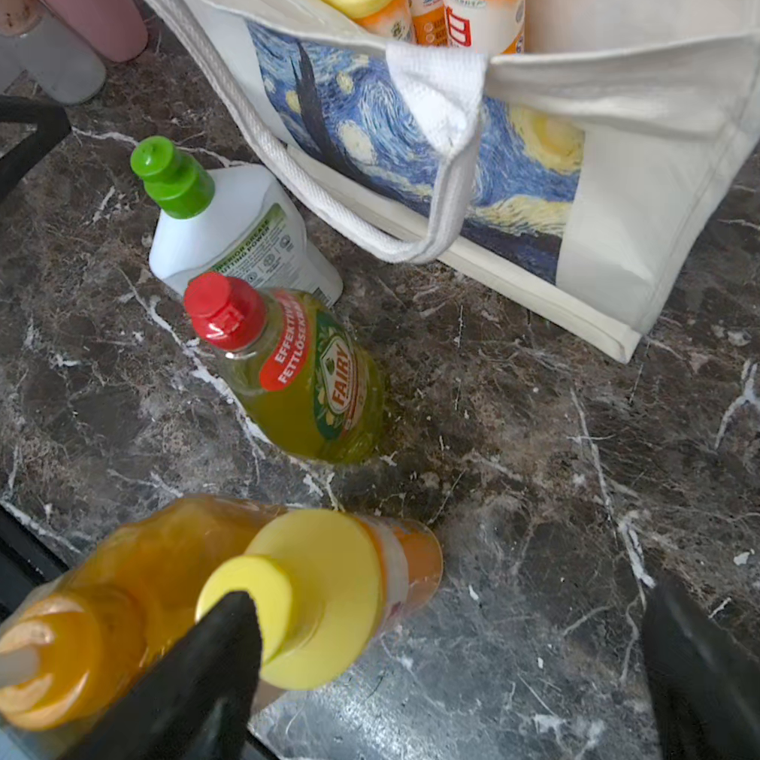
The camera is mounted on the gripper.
* **L/R of the small yellow-capped bottle at [325, 598] w.r.t. gripper:** left
